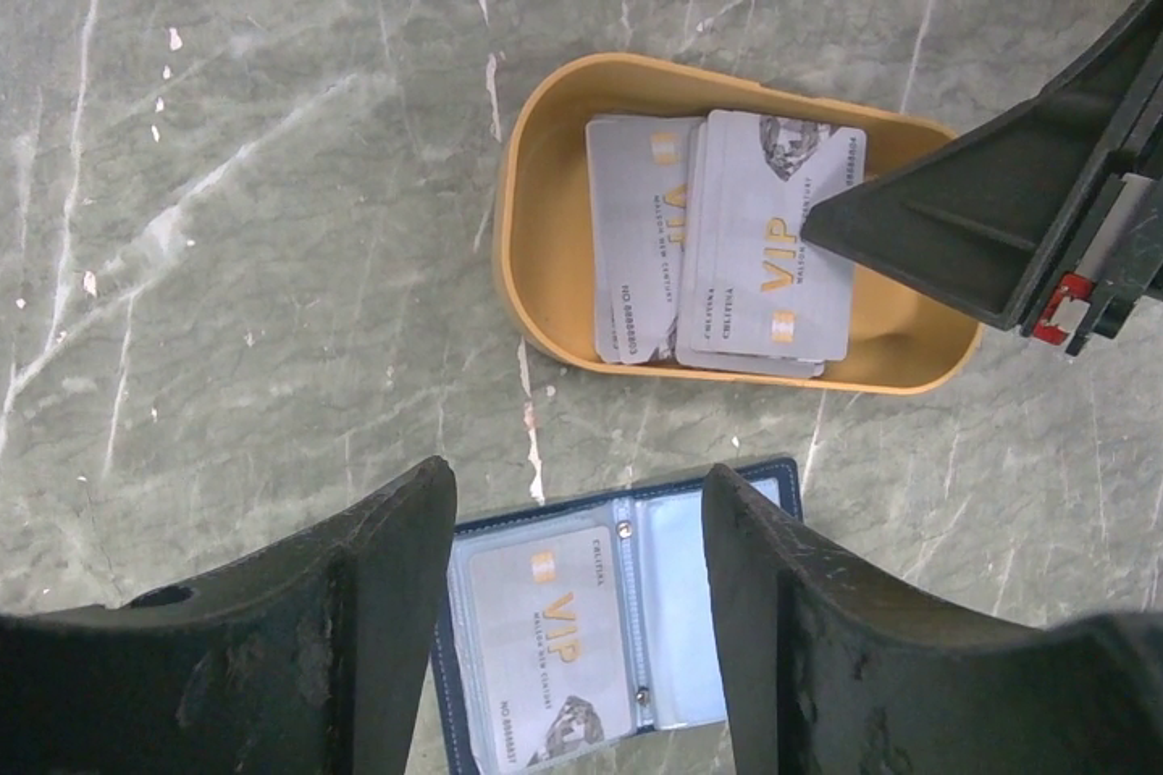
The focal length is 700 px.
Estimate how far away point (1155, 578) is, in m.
0.370
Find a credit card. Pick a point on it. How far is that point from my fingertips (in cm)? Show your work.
Where the fingertips would meet: at (576, 474), depth ≈ 14.9 cm
Credit card: at (543, 582), depth ≈ 25.8 cm
Forward = object depth − fingertip depth = 25.8 − 14.9 = 10.9 cm
Right of the fingertips ≈ -1.7 cm
Down from the fingertips ≈ 5.3 cm
Straight-line distance = √(forward² + right² + down²) = √(10.9² + (-1.7)² + 5.3²) = 12.2 cm
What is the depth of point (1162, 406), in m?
0.361
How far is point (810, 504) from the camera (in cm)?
30.3
